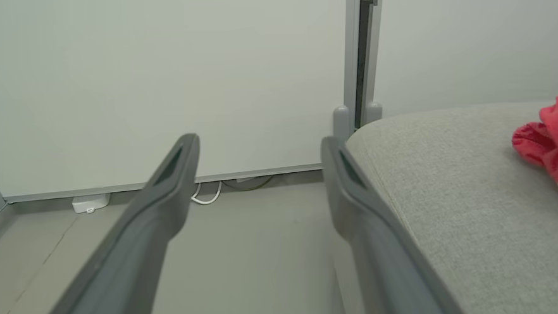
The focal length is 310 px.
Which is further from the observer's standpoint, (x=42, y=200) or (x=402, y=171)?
(x=42, y=200)

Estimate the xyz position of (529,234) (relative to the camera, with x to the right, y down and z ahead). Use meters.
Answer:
(0.202, 0.062, 0.258)

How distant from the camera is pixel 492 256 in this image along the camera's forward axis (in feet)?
0.829

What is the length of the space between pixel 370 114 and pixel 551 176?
0.509 m

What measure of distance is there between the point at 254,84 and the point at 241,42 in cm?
10.2

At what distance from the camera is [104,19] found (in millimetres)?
599

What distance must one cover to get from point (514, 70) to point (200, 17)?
0.748 m

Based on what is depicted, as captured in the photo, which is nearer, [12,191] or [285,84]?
[285,84]

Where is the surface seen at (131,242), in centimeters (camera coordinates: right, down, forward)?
(-3.3, 1.9, 7.0)

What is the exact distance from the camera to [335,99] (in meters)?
0.750

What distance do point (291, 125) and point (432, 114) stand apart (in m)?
0.368

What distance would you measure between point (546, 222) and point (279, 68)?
0.546 m

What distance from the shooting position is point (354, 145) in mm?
470

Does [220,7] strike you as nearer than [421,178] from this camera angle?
No

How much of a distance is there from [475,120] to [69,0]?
755 millimetres

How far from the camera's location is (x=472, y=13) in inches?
25.97

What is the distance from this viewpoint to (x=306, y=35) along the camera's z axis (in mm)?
659

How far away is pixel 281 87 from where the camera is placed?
0.720 m

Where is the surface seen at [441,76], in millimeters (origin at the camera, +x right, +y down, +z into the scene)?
(391, -192, 741)

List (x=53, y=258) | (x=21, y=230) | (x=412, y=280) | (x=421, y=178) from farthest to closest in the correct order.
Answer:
(x=21, y=230) → (x=53, y=258) → (x=421, y=178) → (x=412, y=280)

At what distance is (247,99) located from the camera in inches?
28.61

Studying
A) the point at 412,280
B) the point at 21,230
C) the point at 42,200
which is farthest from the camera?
the point at 42,200

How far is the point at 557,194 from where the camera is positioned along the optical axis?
0.283m
